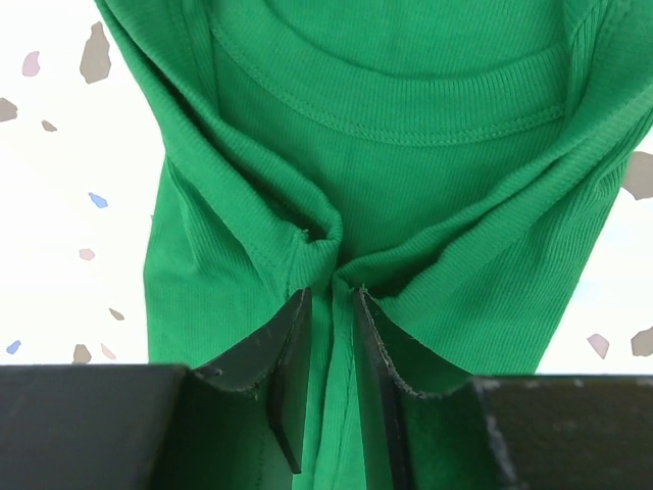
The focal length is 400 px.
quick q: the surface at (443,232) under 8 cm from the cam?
no
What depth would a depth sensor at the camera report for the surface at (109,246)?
19.7 cm
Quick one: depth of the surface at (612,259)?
15.6 cm
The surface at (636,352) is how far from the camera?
16.8 cm
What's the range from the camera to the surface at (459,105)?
14.1 cm
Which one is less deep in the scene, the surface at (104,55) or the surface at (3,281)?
the surface at (104,55)
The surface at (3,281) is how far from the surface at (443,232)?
23.6 cm
